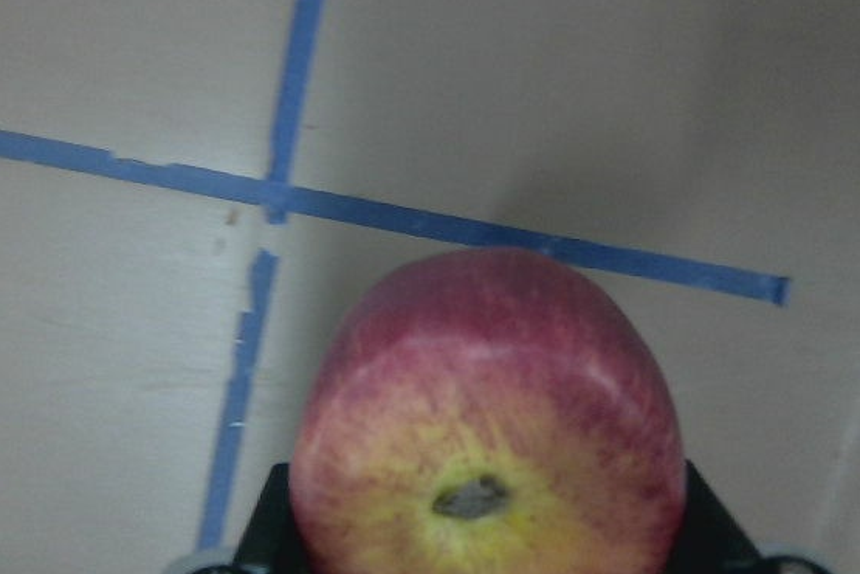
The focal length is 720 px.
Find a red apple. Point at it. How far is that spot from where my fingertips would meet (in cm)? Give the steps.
Where the fingertips would meet: pixel (478, 490), depth ≈ 16.0 cm
Red apple: pixel (488, 453), depth ≈ 12.1 cm
Ahead = object depth - fingertip depth = 12.1 - 16.0 = -3.9 cm
Right of the fingertips ≈ -0.1 cm
Down from the fingertips ≈ -2.0 cm
Straight-line distance = √(ahead² + right² + down²) = √((-3.9)² + (-0.1)² + (-2.0)²) = 4.4 cm
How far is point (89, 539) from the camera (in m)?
0.295
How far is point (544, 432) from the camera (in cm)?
12.1
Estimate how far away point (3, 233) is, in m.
0.277
